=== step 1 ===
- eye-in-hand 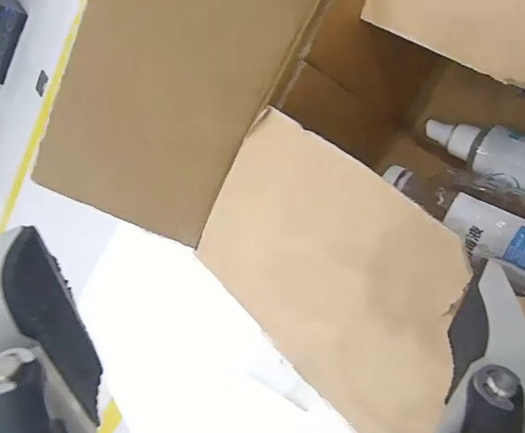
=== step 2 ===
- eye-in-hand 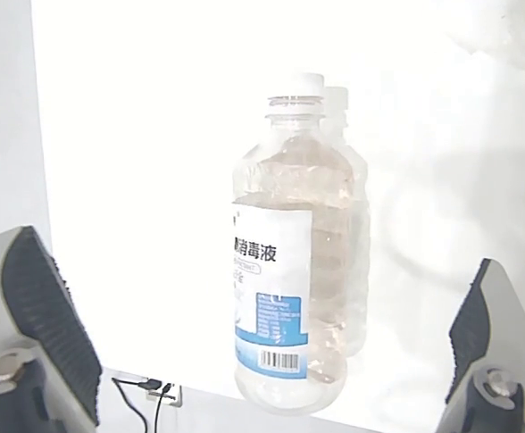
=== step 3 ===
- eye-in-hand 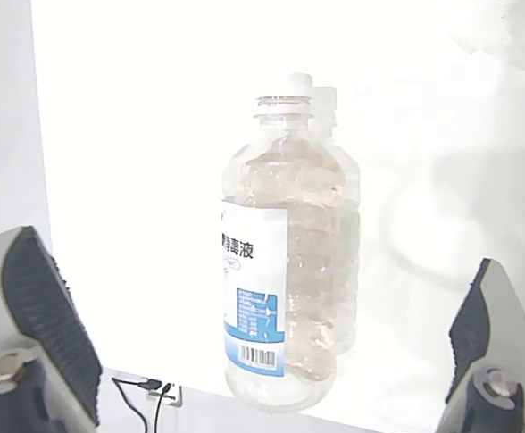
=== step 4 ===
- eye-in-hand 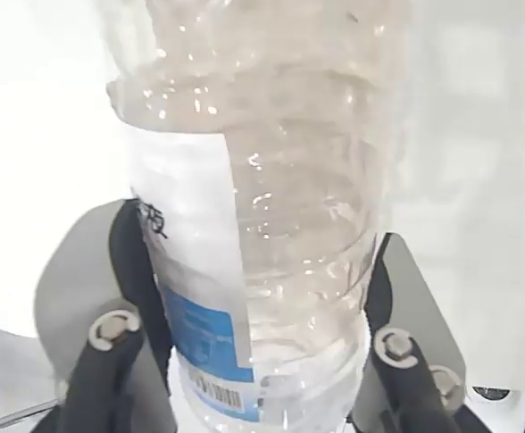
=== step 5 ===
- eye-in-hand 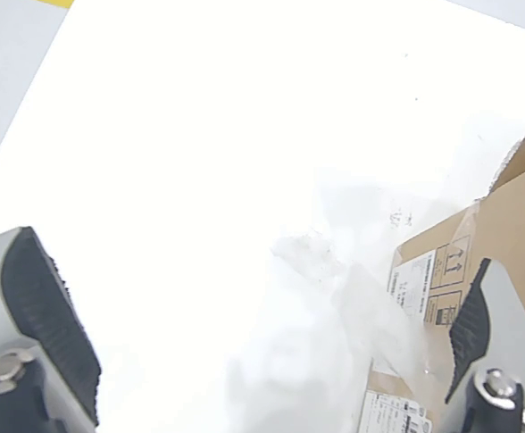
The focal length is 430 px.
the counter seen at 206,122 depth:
45.0 cm.
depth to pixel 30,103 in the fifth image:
44.0 cm.
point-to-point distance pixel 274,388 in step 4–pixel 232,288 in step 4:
3.7 cm.
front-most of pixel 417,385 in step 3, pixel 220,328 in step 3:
Pixel 417,385 in step 3.
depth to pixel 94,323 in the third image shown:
34.4 cm.
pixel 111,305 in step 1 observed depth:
65.7 cm.
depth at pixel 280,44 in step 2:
25.4 cm.
